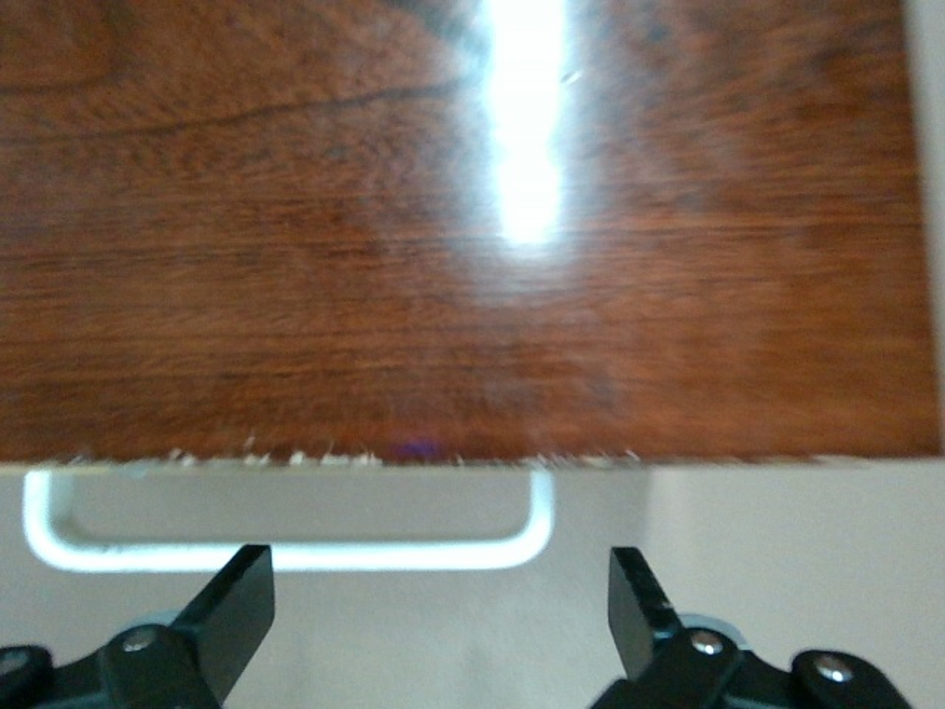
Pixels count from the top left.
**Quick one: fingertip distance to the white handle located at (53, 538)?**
About 28 cm.

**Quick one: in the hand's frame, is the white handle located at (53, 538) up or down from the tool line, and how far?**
Down: 5 cm.

